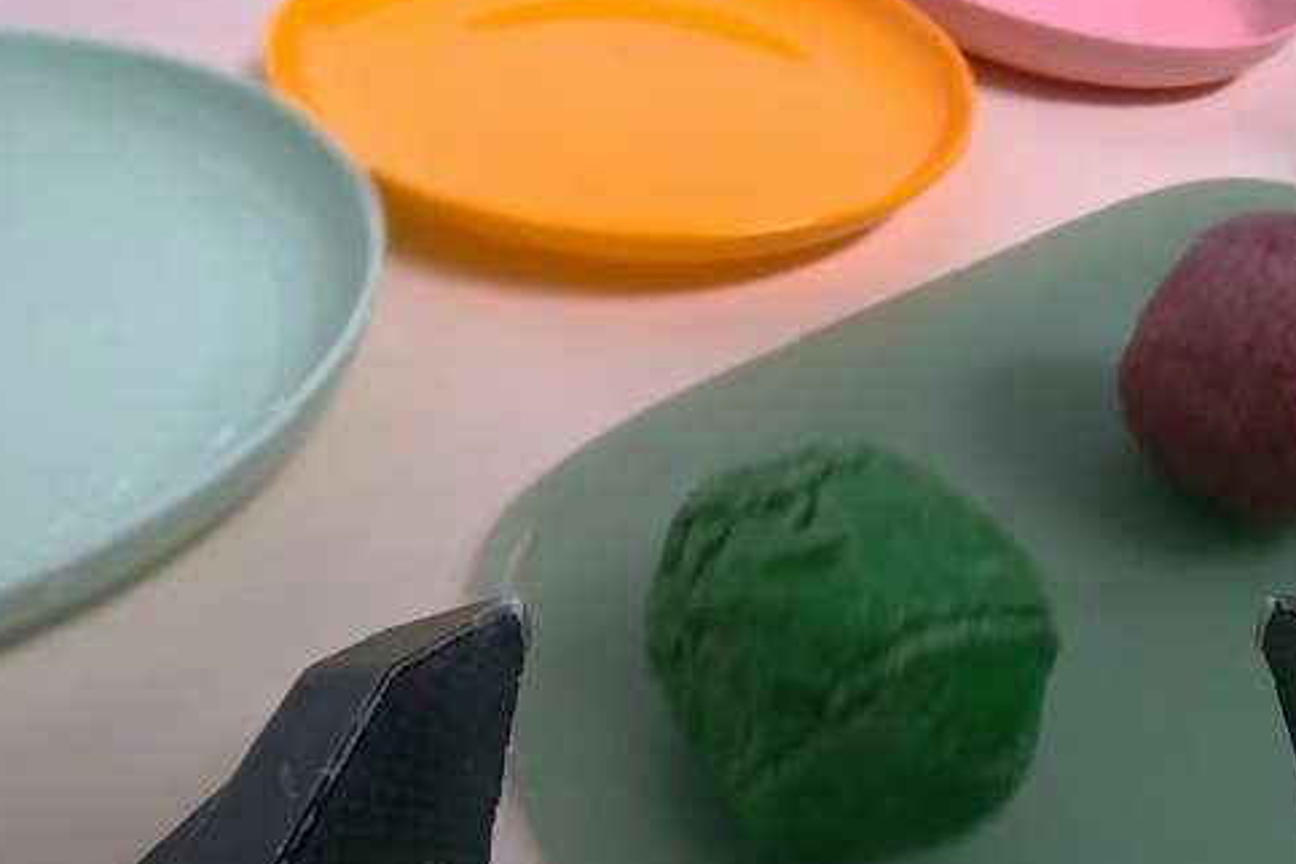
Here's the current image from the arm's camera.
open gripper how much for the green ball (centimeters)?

5.2 centimetres

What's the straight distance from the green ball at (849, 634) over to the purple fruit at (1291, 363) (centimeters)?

10.5 centimetres

